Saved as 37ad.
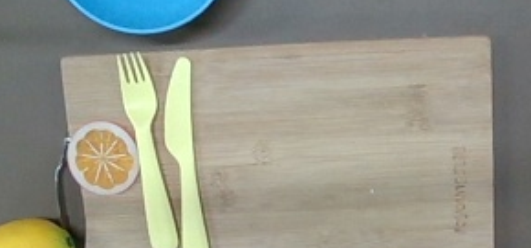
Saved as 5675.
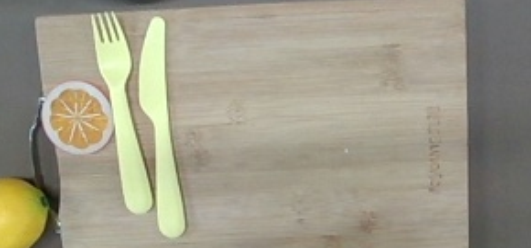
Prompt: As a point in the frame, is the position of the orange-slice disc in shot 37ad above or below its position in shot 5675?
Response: below

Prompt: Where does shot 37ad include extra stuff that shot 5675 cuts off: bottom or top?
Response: top

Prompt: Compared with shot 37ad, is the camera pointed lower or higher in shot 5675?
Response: lower

